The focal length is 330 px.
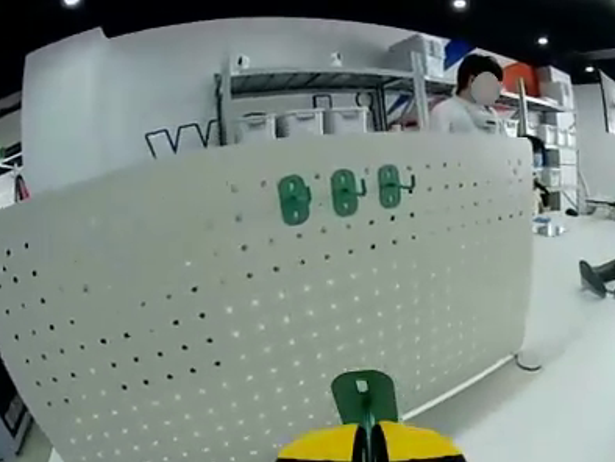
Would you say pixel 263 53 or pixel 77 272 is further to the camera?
pixel 263 53

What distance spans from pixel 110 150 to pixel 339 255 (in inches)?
100.28

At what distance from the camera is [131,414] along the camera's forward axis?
0.267 meters

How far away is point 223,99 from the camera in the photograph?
195.4 centimetres

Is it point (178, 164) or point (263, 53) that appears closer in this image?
point (178, 164)

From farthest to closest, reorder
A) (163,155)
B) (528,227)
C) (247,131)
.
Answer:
1. (163,155)
2. (247,131)
3. (528,227)

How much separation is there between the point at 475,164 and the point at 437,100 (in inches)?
123.47

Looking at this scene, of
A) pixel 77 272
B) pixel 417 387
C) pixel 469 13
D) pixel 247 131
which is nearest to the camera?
pixel 77 272

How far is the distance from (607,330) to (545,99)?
416.0 centimetres

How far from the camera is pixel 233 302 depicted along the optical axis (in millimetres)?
293

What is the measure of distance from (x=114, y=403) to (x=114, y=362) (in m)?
0.048

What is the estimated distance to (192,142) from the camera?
247.3 cm

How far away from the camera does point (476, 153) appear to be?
0.366 metres

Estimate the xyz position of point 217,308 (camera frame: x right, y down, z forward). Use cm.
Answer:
(-8.3, 6.8, 28.8)

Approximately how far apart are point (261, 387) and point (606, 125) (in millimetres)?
1986

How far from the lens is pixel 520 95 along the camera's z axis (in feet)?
9.180

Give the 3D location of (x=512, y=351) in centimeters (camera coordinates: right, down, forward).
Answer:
(35.1, 20.5, 46.2)

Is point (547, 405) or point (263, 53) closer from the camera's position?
point (547, 405)

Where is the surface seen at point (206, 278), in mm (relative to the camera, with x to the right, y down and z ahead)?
(-90, 40, 282)

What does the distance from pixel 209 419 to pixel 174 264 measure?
0.167m

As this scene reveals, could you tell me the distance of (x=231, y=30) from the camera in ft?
7.930

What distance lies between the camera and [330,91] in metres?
2.807

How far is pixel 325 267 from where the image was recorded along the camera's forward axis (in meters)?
0.319
